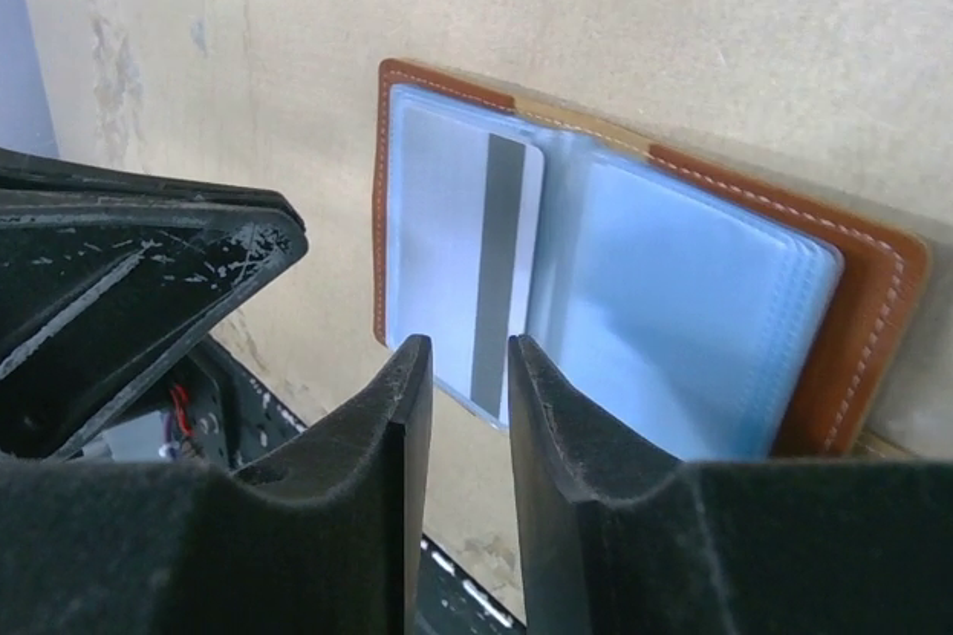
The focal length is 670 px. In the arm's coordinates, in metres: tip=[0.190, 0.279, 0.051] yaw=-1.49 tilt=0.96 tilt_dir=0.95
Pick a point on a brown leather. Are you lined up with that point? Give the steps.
Brown leather: pixel (884, 274)
Where the gripper would land if lowered straight down: (561, 310)
Gap right in the picture ~ 0.070 m
Gap up in the picture ~ 0.027 m
Picture right, in the arm's axes = (cos(yaw), sin(yaw)) = (cos(-1.49), sin(-1.49)) = (0.081, -0.997)
Picture up, in the arm's axes = (-sin(yaw), cos(yaw)) = (0.997, 0.081)
Move = gap right * picture right + gap up * picture up = 0.070 * (0.081, -0.997) + 0.027 * (0.997, 0.081) = (0.033, -0.068) m
Goal = tip + move = (0.190, 0.279) + (0.033, -0.068) = (0.223, 0.211) m
Length of the move = sqrt(0.033**2 + (-0.068)**2) = 0.076 m
Lined up (within 0.02 m)? 0.076 >= 0.02, so no
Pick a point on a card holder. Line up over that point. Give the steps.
Card holder: pixel (565, 233)
Where the gripper would land if lowered straight down: (561, 310)
Gap right in the picture ~ 0.001 m
Gap up in the picture ~ 0.021 m
Picture right, in the arm's axes = (cos(yaw), sin(yaw)) = (cos(-1.49), sin(-1.49)) = (0.081, -0.997)
Picture up, in the arm's axes = (-sin(yaw), cos(yaw)) = (0.997, 0.081)
Move = gap right * picture right + gap up * picture up = 0.001 * (0.081, -0.997) + 0.021 * (0.997, 0.081) = (0.021, 0.001) m
Goal = tip + move = (0.190, 0.279) + (0.021, 0.001) = (0.211, 0.280) m
Length of the move = sqrt(0.021**2 + 0.001**2) = 0.021 m
Lined up already (within 0.02 m)? 0.021 >= 0.02, so no
